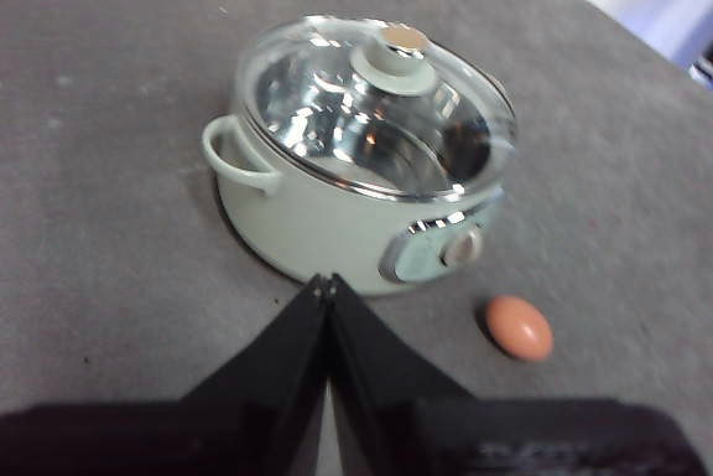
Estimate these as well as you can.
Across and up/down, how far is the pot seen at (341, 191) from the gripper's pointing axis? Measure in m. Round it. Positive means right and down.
(+0.01, +0.07)
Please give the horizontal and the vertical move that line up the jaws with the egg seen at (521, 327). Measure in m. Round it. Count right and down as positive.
(+0.16, +0.20)
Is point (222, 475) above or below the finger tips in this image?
below
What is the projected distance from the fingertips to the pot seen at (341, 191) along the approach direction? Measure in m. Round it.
0.24
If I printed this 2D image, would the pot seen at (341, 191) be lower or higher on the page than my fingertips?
higher
